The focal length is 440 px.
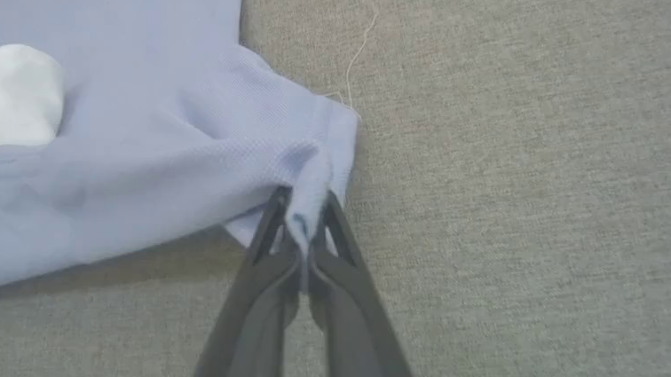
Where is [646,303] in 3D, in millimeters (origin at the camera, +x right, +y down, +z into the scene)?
(98, 36, 149)

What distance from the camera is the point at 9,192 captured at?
196 mm

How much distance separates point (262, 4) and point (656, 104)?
0.189 meters

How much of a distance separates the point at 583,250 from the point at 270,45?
16.6 centimetres

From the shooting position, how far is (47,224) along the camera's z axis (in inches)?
7.52

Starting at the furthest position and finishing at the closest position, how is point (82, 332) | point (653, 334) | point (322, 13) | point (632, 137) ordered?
1. point (322, 13)
2. point (82, 332)
3. point (632, 137)
4. point (653, 334)

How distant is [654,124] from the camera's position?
0.167 meters

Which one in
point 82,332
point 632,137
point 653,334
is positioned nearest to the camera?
point 653,334

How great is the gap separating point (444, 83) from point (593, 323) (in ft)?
0.343

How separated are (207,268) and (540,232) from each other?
0.129 metres

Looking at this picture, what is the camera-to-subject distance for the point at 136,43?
0.249 m

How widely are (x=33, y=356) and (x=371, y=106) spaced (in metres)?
0.192

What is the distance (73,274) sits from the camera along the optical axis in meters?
0.199

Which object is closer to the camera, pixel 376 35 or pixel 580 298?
pixel 580 298

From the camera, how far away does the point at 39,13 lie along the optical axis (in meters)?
0.306

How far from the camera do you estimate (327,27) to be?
22.2 cm

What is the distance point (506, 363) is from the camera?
0.152 meters

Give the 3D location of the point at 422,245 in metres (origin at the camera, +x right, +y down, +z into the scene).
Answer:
(0.032, 0.021, 0.171)

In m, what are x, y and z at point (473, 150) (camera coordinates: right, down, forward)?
(0.055, -0.015, 0.180)

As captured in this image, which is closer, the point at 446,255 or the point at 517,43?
the point at 446,255

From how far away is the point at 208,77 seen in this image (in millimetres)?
202

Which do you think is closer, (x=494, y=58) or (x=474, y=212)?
(x=474, y=212)

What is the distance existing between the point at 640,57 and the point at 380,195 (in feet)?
0.371
